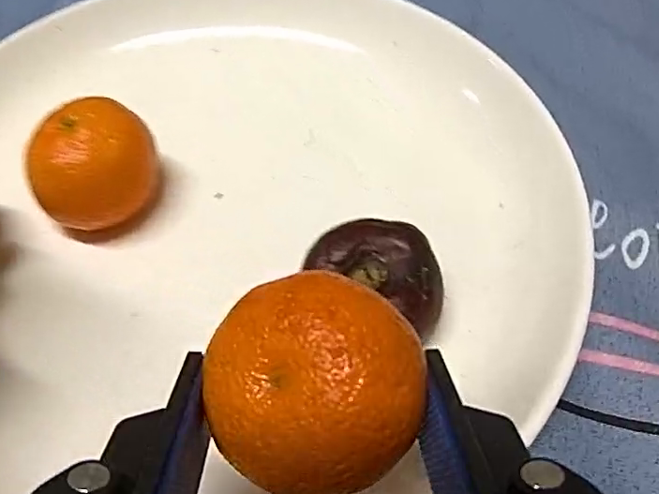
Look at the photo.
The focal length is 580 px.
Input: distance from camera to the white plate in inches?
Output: 9.1 in.
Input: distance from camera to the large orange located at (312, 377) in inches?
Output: 3.7 in.
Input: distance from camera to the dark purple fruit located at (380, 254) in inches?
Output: 6.2 in.
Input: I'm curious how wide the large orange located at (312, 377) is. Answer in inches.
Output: 1.6 in.
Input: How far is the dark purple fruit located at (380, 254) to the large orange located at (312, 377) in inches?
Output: 2.7 in.
